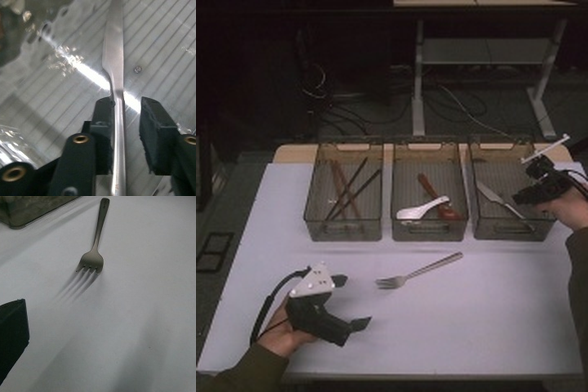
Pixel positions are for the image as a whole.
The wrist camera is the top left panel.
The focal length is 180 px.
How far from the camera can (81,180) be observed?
50 millimetres

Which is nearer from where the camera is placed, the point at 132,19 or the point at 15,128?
the point at 15,128

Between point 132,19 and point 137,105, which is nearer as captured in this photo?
point 137,105

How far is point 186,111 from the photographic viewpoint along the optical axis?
0.158 metres

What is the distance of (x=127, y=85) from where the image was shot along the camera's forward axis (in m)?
0.164

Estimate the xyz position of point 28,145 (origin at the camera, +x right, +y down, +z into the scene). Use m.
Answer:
(-0.058, 0.040, 0.154)

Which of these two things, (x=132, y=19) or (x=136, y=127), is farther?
(x=132, y=19)

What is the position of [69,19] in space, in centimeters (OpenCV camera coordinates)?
(-2.6, -7.3, 16.7)

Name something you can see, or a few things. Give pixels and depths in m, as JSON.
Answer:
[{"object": "metal knife", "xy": [114, 45], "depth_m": 0.173}]

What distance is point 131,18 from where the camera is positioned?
0.182m

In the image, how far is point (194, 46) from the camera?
6.87 inches

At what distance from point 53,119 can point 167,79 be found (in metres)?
0.111

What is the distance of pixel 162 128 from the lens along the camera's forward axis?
6.9 centimetres

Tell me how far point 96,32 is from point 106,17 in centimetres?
2.0

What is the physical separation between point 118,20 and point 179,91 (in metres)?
0.094

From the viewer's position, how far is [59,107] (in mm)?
160

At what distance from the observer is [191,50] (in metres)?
0.173
